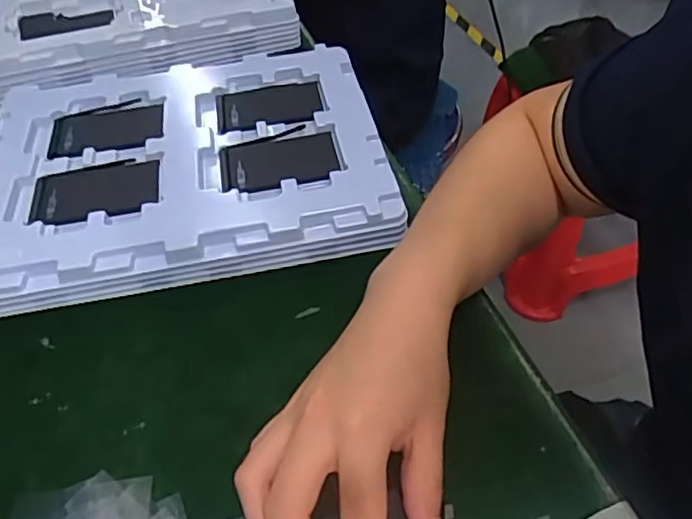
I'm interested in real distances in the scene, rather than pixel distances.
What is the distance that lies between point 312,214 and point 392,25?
2.262 feet

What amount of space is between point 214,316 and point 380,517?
0.167m

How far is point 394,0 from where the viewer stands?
936 millimetres

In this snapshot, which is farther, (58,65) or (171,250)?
(58,65)

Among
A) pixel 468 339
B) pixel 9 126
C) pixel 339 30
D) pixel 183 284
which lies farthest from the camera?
pixel 339 30

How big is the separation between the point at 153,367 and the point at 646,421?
0.424 metres

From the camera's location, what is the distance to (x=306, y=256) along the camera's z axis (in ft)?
1.320

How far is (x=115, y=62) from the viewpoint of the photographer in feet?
1.715

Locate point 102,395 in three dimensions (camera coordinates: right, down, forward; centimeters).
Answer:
(-13.1, 7.3, 35.1)

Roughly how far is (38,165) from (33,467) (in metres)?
0.215

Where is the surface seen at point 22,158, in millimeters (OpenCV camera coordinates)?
(-227, -72, 448)

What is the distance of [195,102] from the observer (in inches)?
19.34

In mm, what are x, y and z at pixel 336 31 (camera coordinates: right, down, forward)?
(-14, -348, 937)

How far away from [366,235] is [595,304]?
91.5 cm

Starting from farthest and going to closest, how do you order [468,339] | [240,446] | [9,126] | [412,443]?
1. [9,126]
2. [468,339]
3. [240,446]
4. [412,443]

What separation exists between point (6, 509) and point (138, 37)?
0.383 meters

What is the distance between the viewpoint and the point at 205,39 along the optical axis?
1.804 feet

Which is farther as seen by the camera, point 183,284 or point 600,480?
point 183,284

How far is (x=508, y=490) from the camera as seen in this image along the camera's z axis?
0.306m

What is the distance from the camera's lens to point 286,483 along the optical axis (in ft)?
0.896

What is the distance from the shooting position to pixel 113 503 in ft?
1.021

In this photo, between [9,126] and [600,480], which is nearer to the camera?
[600,480]

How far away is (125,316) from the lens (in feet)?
1.276
